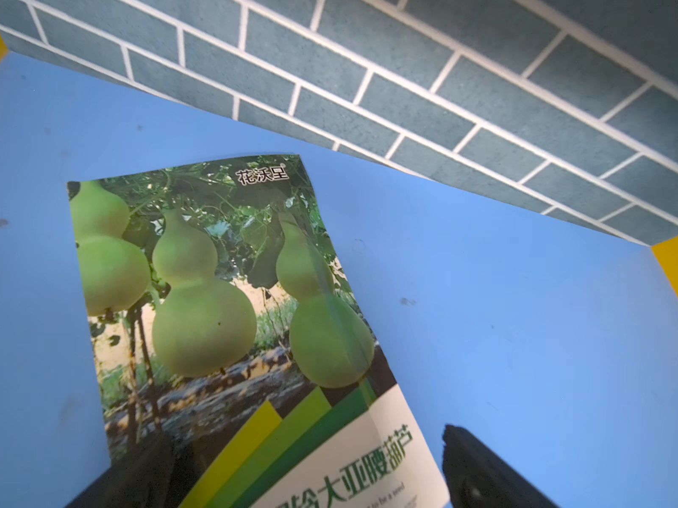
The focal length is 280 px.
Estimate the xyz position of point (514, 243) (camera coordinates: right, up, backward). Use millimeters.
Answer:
(122, 6, -220)

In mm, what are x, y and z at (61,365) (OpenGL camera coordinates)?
(-93, -35, -83)

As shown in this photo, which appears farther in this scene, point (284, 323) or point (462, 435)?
point (284, 323)

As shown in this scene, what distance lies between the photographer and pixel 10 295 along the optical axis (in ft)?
0.280

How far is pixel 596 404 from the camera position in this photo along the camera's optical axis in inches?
7.15

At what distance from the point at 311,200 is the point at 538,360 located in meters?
0.158

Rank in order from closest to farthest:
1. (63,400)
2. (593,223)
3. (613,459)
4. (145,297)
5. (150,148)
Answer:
1. (63,400)
2. (145,297)
3. (150,148)
4. (613,459)
5. (593,223)

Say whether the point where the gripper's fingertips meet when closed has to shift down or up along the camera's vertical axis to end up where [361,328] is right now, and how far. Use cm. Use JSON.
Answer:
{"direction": "up", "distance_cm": 2.3}

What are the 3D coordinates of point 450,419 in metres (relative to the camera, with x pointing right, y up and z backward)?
(0.050, -0.072, -0.134)

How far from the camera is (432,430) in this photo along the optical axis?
127mm

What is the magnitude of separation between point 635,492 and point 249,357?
21.5 cm

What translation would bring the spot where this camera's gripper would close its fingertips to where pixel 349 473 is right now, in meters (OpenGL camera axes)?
(0.015, -0.018, -0.009)

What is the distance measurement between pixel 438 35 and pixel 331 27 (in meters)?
0.086

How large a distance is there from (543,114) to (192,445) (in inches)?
14.50

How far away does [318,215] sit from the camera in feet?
0.526

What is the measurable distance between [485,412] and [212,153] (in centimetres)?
18.8

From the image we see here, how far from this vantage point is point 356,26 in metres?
0.245

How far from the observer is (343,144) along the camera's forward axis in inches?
13.32

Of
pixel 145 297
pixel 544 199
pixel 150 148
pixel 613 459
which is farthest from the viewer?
pixel 544 199

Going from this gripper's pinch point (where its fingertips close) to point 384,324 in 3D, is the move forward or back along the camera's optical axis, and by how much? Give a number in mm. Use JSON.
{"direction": "forward", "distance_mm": 52}

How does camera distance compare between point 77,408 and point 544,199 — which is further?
point 544,199

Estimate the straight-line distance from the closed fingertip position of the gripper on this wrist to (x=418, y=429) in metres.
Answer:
0.055

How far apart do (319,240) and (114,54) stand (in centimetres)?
29.3

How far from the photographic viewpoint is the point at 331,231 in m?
0.158

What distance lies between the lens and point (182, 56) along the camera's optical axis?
264 millimetres

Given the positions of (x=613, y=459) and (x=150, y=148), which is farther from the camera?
(x=613, y=459)

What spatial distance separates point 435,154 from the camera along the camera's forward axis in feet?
1.135
